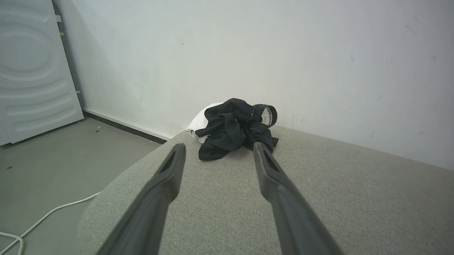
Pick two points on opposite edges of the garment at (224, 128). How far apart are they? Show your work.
Physical size ≈ 19.1 cm
Edge pixels: (194, 133), (276, 122)
Apparent size = √((276 - 194)² + (133 - 122)²) = 83 px
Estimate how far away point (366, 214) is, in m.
0.260
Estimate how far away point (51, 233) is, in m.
0.571
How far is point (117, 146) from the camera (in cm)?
106.9
